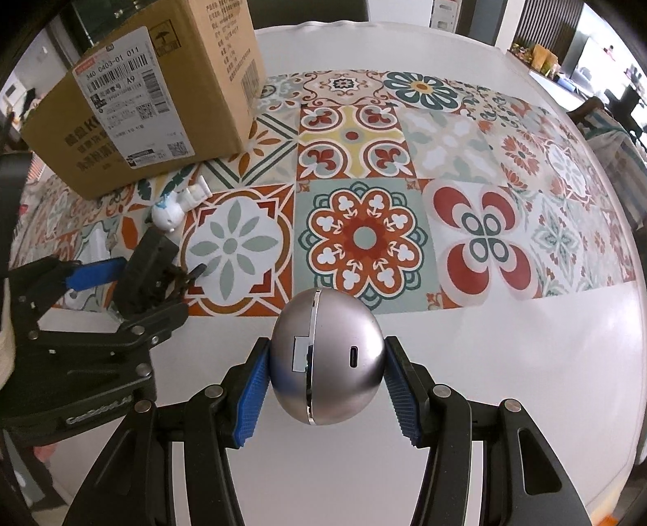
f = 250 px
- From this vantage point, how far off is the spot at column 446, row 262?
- 0.153 metres from the camera.
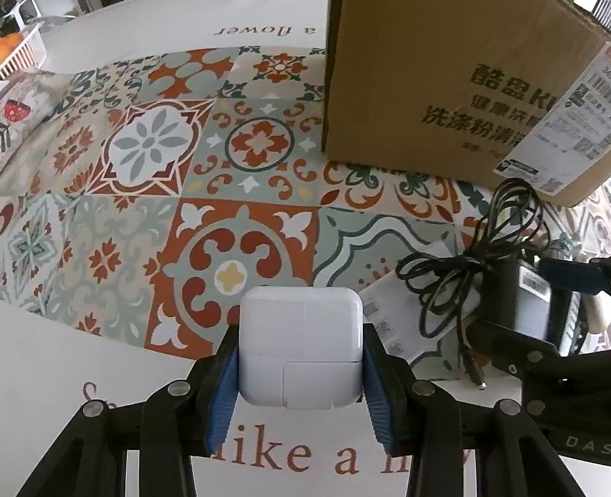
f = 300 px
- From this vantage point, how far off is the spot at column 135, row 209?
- 0.186 metres from the camera.
